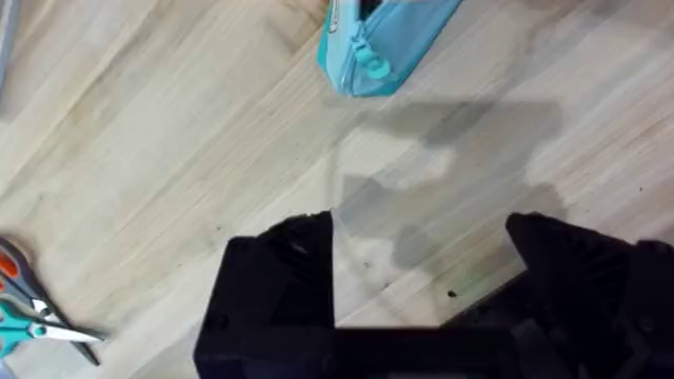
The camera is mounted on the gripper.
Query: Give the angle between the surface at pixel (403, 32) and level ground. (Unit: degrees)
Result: 73°
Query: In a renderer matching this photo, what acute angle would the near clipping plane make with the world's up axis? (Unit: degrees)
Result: 75°
